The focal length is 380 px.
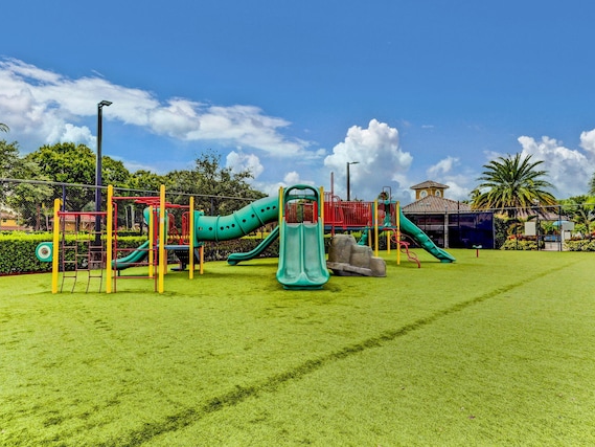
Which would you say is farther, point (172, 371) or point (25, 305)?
point (25, 305)

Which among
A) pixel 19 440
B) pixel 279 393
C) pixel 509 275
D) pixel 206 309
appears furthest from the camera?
pixel 509 275

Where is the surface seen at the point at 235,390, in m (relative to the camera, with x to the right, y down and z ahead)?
(-0.46, 1.24, 2.83)

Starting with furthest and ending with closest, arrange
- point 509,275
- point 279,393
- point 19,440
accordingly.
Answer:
point 509,275, point 279,393, point 19,440

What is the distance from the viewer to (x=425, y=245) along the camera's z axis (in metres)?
14.4

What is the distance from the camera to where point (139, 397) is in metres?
2.72

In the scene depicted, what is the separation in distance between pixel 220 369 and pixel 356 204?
37.6ft

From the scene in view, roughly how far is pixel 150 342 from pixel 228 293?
3.18 metres

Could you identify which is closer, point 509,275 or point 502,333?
point 502,333

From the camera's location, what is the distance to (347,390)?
285cm

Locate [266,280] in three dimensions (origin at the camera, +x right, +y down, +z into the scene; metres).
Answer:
(-0.76, 1.36, 9.23)

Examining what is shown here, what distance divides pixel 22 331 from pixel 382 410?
4225 millimetres

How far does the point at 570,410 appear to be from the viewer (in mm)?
2569

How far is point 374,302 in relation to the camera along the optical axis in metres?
6.44

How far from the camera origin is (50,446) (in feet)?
6.92

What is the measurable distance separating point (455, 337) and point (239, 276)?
20.8 ft

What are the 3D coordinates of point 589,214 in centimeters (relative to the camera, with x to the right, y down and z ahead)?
(2100, -67, 2777)

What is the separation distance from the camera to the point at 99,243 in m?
11.7

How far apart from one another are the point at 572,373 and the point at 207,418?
299 cm

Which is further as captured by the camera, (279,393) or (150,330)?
(150,330)

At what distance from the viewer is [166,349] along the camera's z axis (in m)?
3.82

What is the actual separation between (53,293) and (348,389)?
21.3 feet

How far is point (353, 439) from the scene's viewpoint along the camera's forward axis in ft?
7.23
